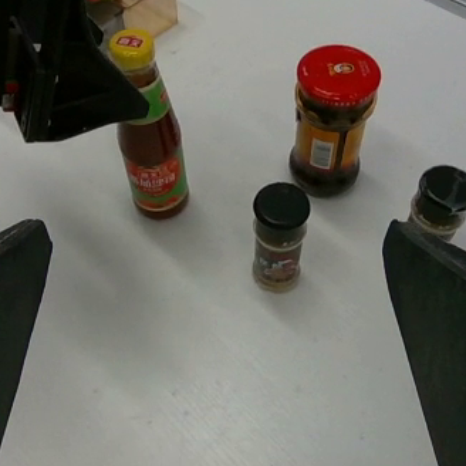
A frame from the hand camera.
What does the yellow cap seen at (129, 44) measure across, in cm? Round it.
Probably around 3 cm.
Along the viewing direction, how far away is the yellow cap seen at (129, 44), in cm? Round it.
Approximately 38 cm.
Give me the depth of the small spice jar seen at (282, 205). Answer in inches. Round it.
Close to 16 in.
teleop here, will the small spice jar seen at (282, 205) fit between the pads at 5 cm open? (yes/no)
Yes.
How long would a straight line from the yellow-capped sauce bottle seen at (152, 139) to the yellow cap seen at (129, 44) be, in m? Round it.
My estimate is 0.08 m.
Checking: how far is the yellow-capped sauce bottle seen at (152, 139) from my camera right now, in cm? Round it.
Approximately 43 cm.
